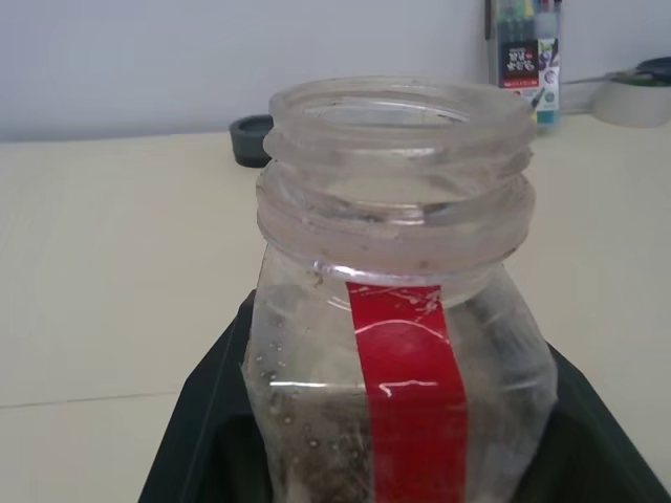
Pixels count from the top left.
- Need depth of the spot at pixel (646, 471) from the camera. Use inches.
= 2.3
- Need depth of the spot at pixel (221, 368) from the camera. Use inches.
= 2.6
- Need depth of the spot at pixel (627, 67) from the camera. Use inches.
= 19.9
- Need depth of the spot at pixel (554, 48) from the camera. Use inches.
= 17.6
- Need depth of the spot at pixel (232, 381) from the camera. Use inches.
= 2.5
- Need depth of the spot at pixel (550, 51) from the camera. Use inches.
= 17.6
- Quick one: depth of the spot at pixel (499, 16) (inches)?
= 17.5
- What's the length of the vector from the spot at pixel (627, 67) to the spot at pixel (499, 16) (inches)?
= 7.7
